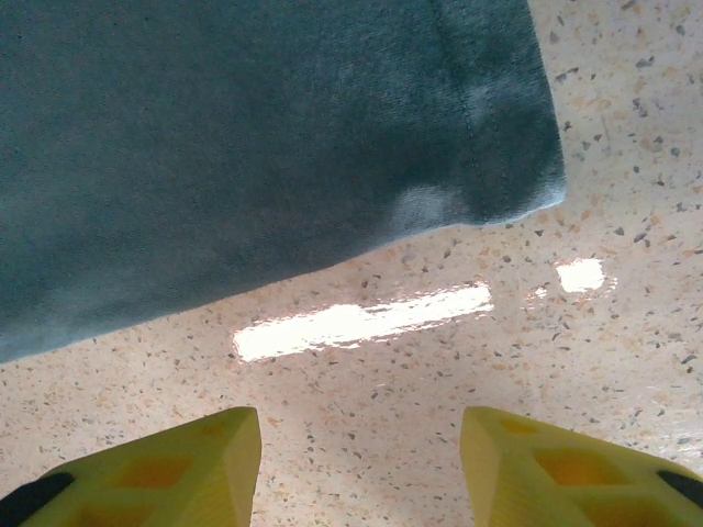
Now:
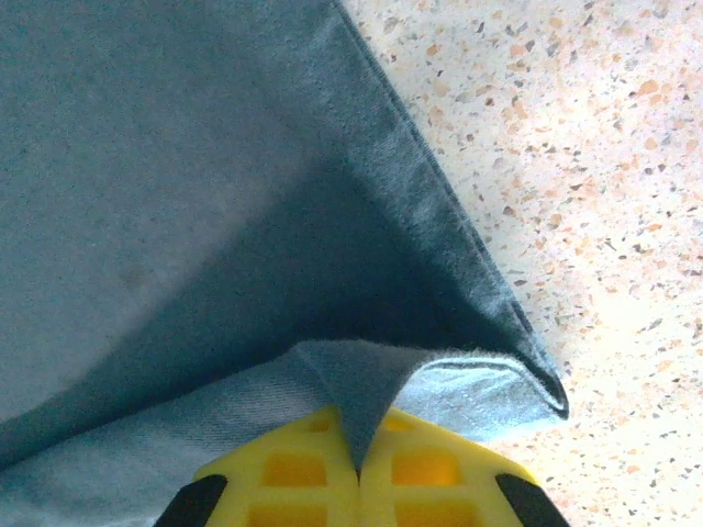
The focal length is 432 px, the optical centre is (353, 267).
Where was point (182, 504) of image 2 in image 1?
on the gripper
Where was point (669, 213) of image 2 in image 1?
out of view
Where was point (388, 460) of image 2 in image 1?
on the gripper
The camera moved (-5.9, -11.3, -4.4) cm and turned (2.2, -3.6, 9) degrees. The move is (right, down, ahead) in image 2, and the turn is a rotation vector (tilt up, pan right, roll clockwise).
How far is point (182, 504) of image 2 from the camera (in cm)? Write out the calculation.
Same point in image 1: it moves with the camera, so can't triangulate
Estimated depth ≈ 5.6 cm
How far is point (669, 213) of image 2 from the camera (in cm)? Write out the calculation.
Same point in image 1: out of view, so can't triangulate
Estimated depth ≈ 12.3 cm
